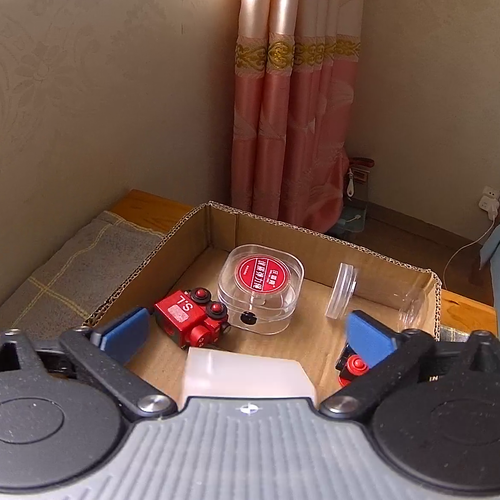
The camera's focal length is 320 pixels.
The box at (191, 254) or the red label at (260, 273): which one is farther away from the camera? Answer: the box
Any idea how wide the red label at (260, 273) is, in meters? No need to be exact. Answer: 0.05 m
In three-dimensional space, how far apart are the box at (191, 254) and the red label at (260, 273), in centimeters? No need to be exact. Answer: 9 cm
